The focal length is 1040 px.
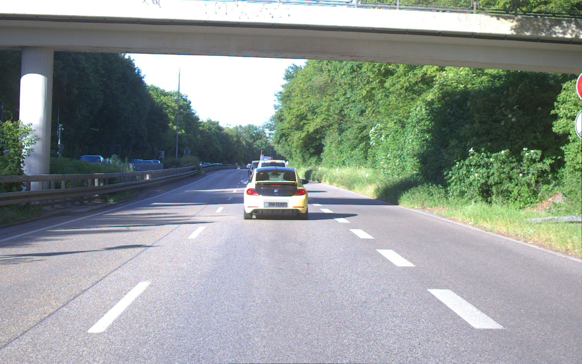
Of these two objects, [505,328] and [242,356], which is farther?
[505,328]

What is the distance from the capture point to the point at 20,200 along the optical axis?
2610 centimetres

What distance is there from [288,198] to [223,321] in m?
17.0

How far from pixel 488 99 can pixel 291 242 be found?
18.8m

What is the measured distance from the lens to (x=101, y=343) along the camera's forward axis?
9.00 m

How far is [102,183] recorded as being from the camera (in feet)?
132

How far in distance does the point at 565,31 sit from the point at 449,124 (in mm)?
11075

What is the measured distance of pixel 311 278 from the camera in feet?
47.2

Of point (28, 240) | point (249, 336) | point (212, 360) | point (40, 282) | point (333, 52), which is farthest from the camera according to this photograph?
point (333, 52)

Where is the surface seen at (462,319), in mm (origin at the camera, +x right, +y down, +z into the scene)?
(1780, 1436, 10646)

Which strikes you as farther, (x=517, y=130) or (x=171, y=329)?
(x=517, y=130)

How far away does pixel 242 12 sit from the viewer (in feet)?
101

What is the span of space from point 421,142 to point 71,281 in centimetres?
3873

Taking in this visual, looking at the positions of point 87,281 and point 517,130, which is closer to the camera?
point 87,281

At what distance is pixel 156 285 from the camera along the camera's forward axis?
13.3 m

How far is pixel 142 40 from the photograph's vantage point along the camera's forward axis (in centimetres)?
3265

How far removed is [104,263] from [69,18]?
1668 cm

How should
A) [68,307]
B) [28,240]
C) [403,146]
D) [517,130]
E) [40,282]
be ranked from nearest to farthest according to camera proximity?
[68,307]
[40,282]
[28,240]
[517,130]
[403,146]

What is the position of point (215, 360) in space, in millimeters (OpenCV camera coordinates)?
(-590, 1451, 8335)

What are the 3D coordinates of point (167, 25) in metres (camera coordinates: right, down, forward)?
(-3.65, -4.55, 31.12)

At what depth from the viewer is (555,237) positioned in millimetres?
20211

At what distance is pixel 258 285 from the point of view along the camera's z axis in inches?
530

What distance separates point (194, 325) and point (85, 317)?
1.27 meters
